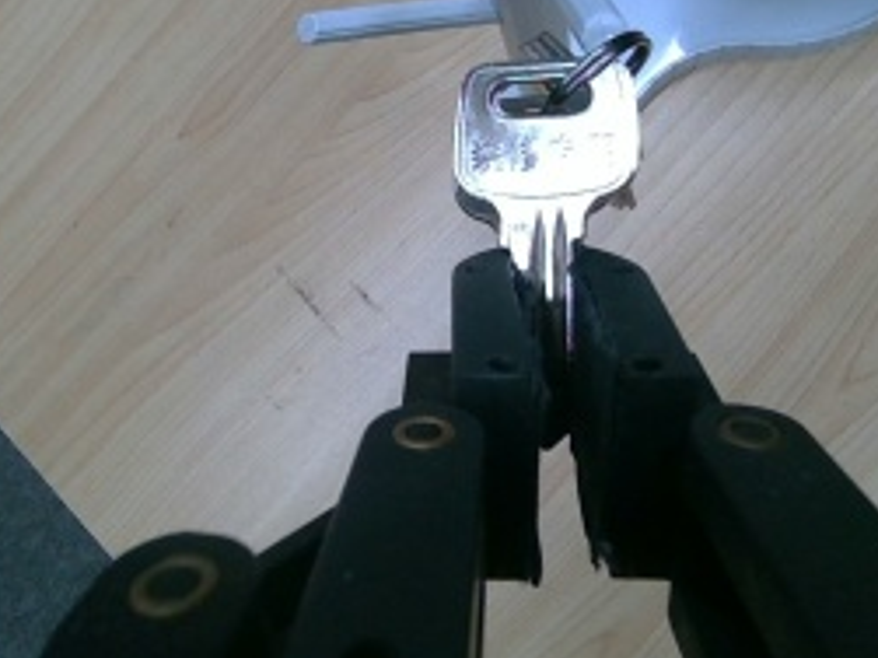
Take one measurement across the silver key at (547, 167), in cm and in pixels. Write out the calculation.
Actual size ≈ 3.3 cm
Endpoints: (547, 64), (547, 299)
Size in pixels = 299 - 64 = 235 px
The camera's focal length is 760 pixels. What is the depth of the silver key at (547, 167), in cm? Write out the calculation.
Depth = focal length * actual size / size in pixels = 760 * 3.3 / 235 = 10.7 cm
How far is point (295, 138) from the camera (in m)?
0.347
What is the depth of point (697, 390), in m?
0.078
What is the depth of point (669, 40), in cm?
31.3
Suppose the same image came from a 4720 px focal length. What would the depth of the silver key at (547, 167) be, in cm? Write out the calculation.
Depth = focal length * actual size / size in pixels = 4720 * 3.3 / 235 = 66.3 cm
